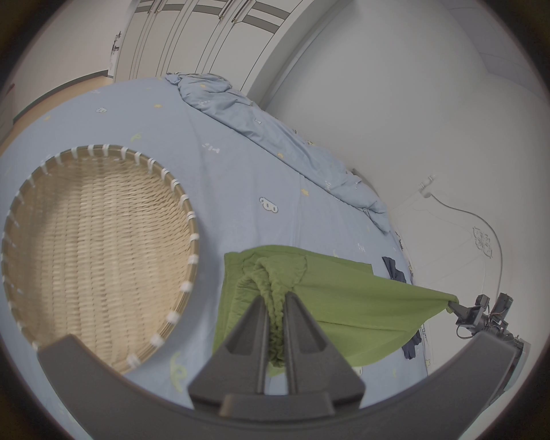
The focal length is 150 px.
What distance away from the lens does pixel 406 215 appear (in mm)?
1001

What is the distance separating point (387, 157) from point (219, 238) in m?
1.90

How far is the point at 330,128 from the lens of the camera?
50.66 inches

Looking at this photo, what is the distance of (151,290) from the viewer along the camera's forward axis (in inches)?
5.30

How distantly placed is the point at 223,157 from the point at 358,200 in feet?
2.21

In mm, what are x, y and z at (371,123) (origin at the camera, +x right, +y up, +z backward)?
(964, 962, -1143)

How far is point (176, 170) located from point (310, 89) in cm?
145.6

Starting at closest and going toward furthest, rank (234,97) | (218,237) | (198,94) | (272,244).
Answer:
(218,237) → (272,244) → (198,94) → (234,97)

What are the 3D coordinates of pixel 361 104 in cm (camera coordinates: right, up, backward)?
(81.7, 109.1, -104.6)

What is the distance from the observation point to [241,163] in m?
0.40

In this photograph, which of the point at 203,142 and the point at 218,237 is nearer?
the point at 218,237

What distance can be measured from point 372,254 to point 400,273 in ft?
0.63

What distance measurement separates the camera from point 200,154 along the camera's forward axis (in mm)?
326

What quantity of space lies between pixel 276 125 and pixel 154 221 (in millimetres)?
623

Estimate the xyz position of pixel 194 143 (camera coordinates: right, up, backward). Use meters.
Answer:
(-0.213, 0.203, -0.335)

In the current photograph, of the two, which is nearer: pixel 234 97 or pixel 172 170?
pixel 172 170

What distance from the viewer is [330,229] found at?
1.504ft

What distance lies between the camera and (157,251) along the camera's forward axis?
0.16m

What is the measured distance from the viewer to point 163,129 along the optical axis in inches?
11.89

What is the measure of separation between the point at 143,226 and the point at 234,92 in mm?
813

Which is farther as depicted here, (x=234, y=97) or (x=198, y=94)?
(x=234, y=97)

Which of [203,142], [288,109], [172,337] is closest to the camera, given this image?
[172,337]

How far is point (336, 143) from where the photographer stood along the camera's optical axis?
1374mm
